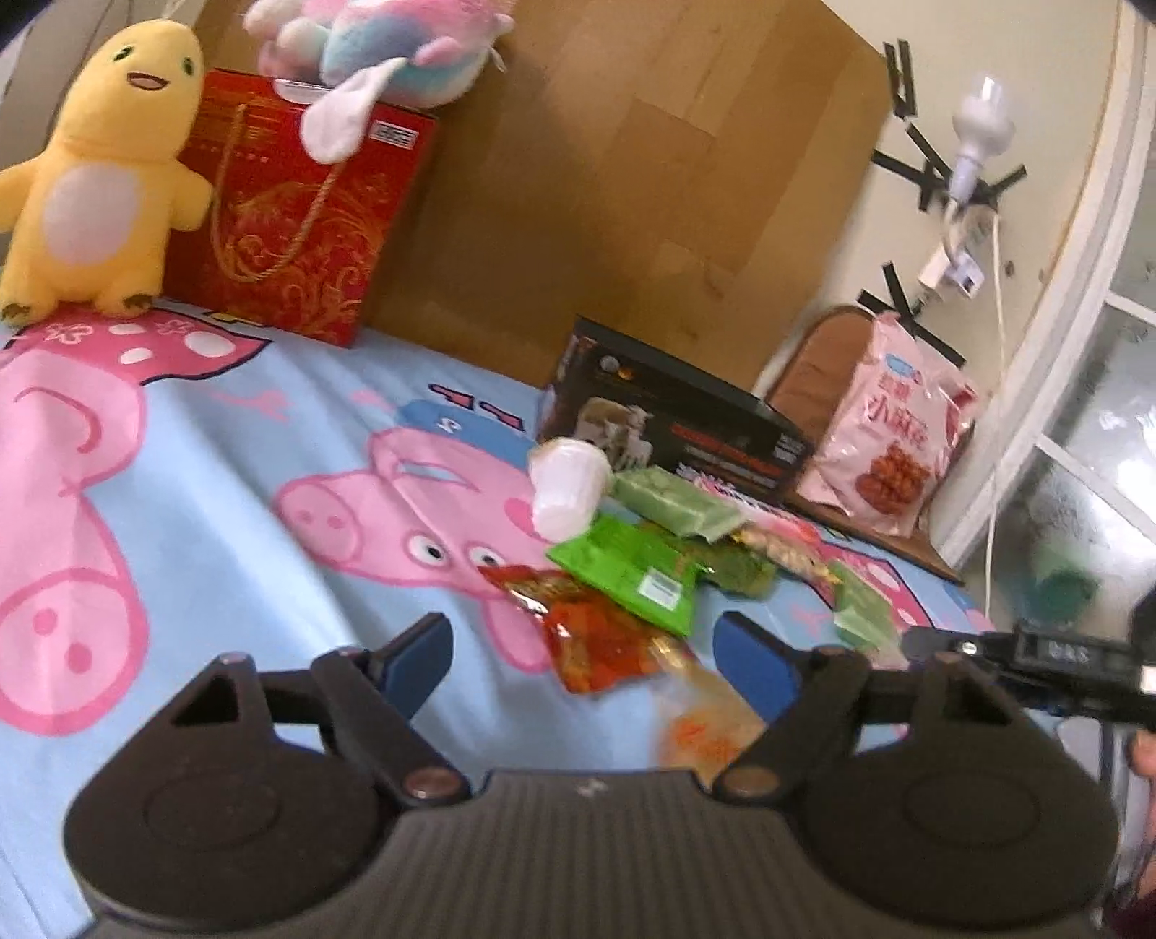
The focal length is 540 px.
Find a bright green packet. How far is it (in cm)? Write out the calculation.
Location: (632, 565)
Edges: (582, 535), (694, 605)
Apparent size = √((694 − 582)² + (605 − 535)²) = 132 px
True size ≈ 5.9 cm
Depth = focal length × true size ÷ apparent size = 540 × 5.9 ÷ 132 = 24.1 cm
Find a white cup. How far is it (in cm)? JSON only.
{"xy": [568, 471], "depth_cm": 27.3}
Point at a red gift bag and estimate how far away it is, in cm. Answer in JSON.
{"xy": [290, 239], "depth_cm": 32.5}
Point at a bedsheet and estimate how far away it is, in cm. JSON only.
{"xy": [210, 487], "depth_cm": 17.6}
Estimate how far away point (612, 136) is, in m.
0.420
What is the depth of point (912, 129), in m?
0.441
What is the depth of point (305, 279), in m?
0.347
